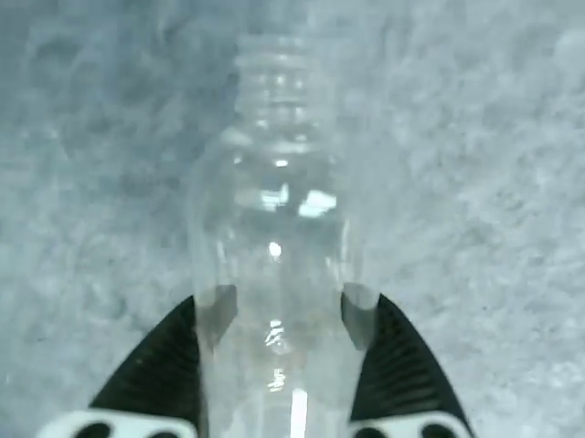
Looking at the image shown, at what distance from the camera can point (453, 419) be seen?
0.078m

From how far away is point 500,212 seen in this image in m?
0.121

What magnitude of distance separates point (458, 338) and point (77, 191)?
131 mm

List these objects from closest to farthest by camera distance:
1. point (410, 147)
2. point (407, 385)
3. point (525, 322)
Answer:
point (407, 385) < point (410, 147) < point (525, 322)

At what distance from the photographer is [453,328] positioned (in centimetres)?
13.9

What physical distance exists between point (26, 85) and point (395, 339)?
0.119 meters

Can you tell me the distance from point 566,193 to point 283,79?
86mm

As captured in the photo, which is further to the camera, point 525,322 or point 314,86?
point 525,322

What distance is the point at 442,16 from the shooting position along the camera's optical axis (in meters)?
0.101

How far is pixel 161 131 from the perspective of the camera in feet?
0.378

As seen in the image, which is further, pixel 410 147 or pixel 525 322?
pixel 525 322

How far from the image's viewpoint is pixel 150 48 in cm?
10.7

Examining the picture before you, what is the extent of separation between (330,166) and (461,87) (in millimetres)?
39

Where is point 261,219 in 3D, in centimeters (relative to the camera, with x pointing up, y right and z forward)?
(0.0, -1.2, 11.6)

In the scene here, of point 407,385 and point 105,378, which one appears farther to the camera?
point 105,378

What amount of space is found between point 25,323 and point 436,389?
13.9cm

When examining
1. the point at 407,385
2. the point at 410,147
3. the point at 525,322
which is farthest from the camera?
the point at 525,322

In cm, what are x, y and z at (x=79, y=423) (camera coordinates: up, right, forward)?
(-3.5, -3.8, 7.1)

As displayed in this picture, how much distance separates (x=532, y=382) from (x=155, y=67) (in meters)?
0.160

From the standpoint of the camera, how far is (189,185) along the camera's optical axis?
0.396 ft

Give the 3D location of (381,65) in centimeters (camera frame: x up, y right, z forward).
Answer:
(4.0, 2.0, 10.6)

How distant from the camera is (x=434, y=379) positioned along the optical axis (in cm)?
8.9

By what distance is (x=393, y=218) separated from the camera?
0.123 metres
